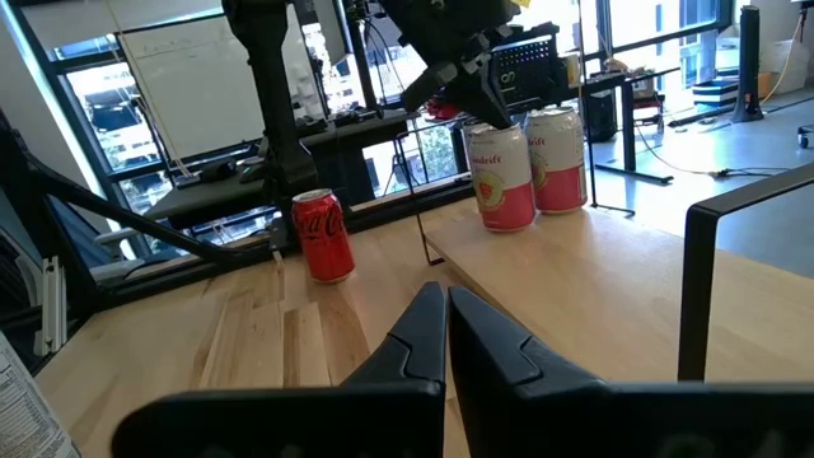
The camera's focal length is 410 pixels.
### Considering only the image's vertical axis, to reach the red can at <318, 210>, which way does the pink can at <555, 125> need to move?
Down.

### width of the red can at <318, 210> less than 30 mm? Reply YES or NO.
NO.

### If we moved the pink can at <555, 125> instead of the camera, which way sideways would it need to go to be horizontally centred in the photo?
Left.

